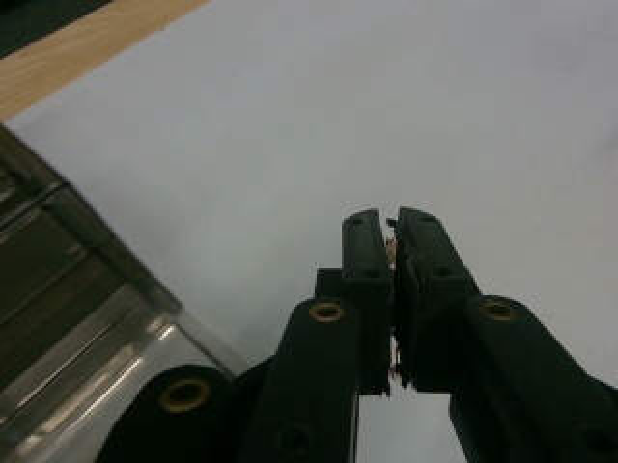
- Could you check which is nearer to the camera, the point at column 420, row 62 or the point at column 64, row 43?
- the point at column 420, row 62
- Depth of the point at column 149, row 159 from the viewer in centimetres? No need to be exact. Spell it out.
- twenty-seven centimetres
- Depth to the point at column 56, row 379, please. Give it in centimetres. No need to be exact. Spell it out.
- eighteen centimetres
- camera to the point at column 348, row 116 distance pls
Give it in centimetres. No need to be exact. Spell it out.
- twenty-eight centimetres
- I want to know how far the point at column 29, row 440 is from the camera. Give it in centimetres. No need to be exact. Spell it out.
- nineteen centimetres
- The point at column 240, row 303 — depth in centimetres? No need to be exact. Spell it out.
- twenty-two centimetres
